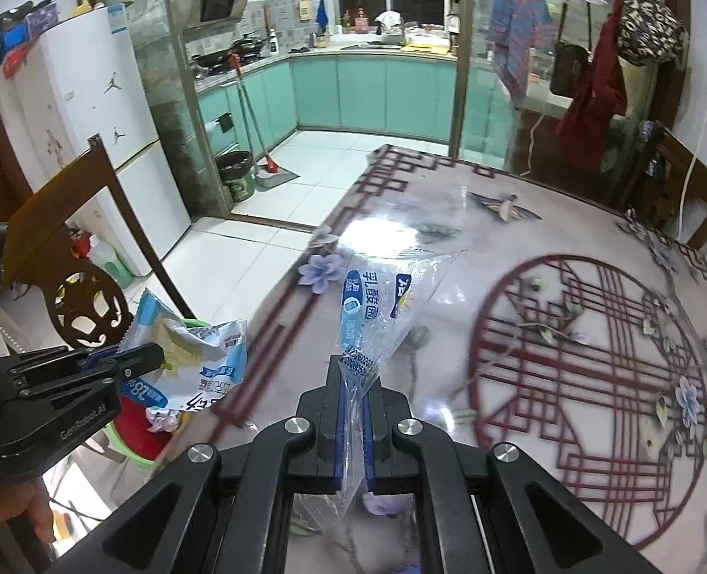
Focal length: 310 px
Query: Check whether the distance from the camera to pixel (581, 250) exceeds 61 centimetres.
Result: no
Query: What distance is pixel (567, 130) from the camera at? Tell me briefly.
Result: Pixel (567, 130) has a depth from the camera of 71.4 centimetres.
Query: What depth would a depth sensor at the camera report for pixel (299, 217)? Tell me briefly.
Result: Looking through the camera, pixel (299, 217) is about 170.9 centimetres away.
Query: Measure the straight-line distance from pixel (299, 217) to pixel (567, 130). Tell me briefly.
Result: The segment joining pixel (299, 217) and pixel (567, 130) has a length of 139.8 centimetres.
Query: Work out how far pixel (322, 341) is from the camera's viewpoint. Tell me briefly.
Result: The range from the camera to pixel (322, 341) is 32.7 centimetres.
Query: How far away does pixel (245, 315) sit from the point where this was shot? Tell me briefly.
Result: Seen from the camera, pixel (245, 315) lies at a depth of 127.6 centimetres.
